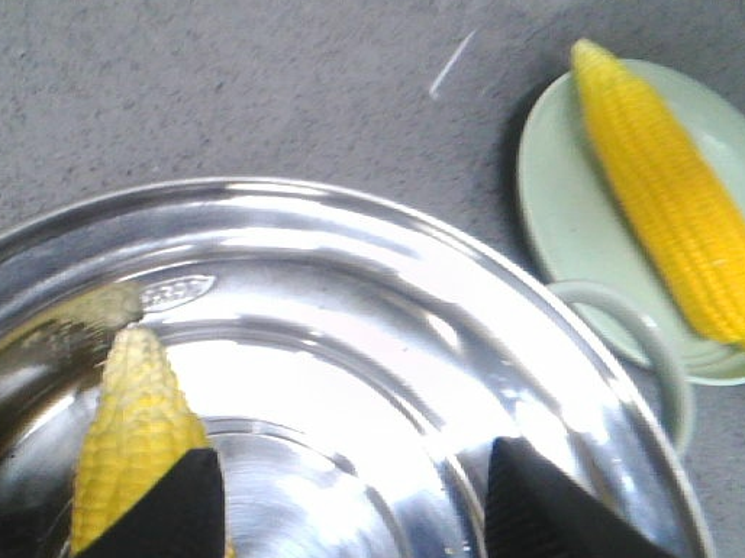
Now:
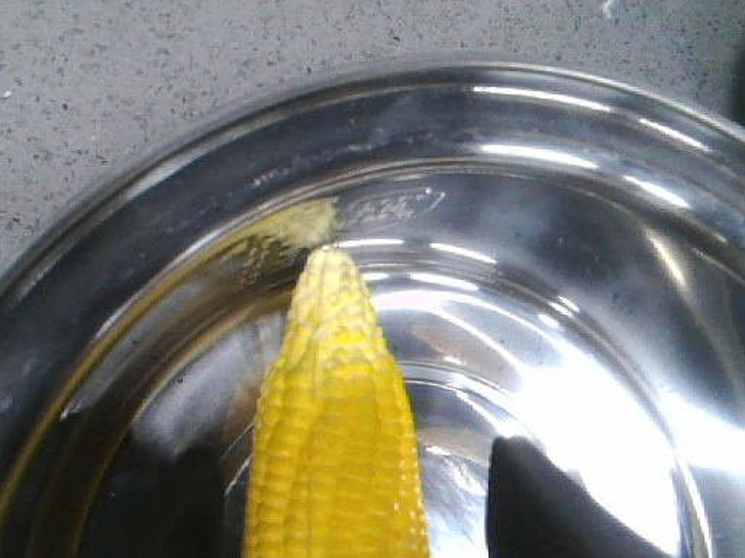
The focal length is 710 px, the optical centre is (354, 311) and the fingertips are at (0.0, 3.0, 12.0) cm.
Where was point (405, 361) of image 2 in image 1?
[214, 418]
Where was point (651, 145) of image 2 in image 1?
[367, 232]
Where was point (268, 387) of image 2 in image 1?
[82, 451]
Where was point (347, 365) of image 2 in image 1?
[148, 425]
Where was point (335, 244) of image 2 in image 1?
[139, 322]
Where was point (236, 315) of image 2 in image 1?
[66, 389]
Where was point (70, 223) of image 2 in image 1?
out of view
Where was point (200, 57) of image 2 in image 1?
[27, 167]
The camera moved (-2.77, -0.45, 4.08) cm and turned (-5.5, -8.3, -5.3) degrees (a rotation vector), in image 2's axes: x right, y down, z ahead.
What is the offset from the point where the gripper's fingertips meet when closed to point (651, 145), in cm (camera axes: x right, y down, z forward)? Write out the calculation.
Match in image 1: (367, 232)
Lens distortion: small
Corrected for the turn = (367, 232) rotated by (5.5, 8.3, 5.3) degrees = (483, 167)
Shift in x = 483 - 651 = -168 px
Pixels from centre = 483 - 354 = 129 px
Depth = (focal length * move right - pixels from centre * move ahead) / shift = (710 * (-2.77) - 129 * 4.08) / (-168) = (-1966.7 - 526.32) / (-168) = -2493.02 / (-168) = 14.8 cm
Right of the camera = (x - centre x) * depth / focal length = (651 - 354) * 14.8 / 710 = 6.2 cm
Down from the camera = (y - centre y) * depth / focal length = (145 - 311) * 14.8 / 710 = -3.5 cm
From the fingertips = (right, down, depth) - fingertips = (6.2, -3.5, 14.8) - (0.0, 3.0, 12.0) = (6.2, -6.5, 2.8) cm
Would closing now pinch that exact spot? no
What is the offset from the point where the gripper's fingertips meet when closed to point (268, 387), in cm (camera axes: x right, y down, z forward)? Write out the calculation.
Match in image 1: (82, 451)
Lens distortion: small
Corrected for the turn = (82, 451) rotated by (5.5, 8.3, 5.3) degrees = (189, 357)
Shift in x = 189 - 268 = -79 px
Pixels from centre = 189 - 354 = -165 px
Depth = (focal length * move right - pixels from centre * move ahead) / shift = (710 * (-2.77) - (-165) * 4.08) / (-79) = (-1966.7 - (-673.2)) / (-79) = -1293.5 / (-79) = 16.4 cm
Right of the camera = (x - centre x) * depth / focal length = (268 - 354) * 16.4 / 710 = -2.0 cm
Down from the camera = (y - centre y) * depth / focal length = (387 - 311) * 16.4 / 710 = 1.8 cm
From the fingertips = (right, down, depth) - fingertips = (-2.0, 1.8, 16.4) - (0.0, 3.0, 12.0) = (-2.0, -1.2, 4.4) cm
Would closing now pinch that exact spot? no
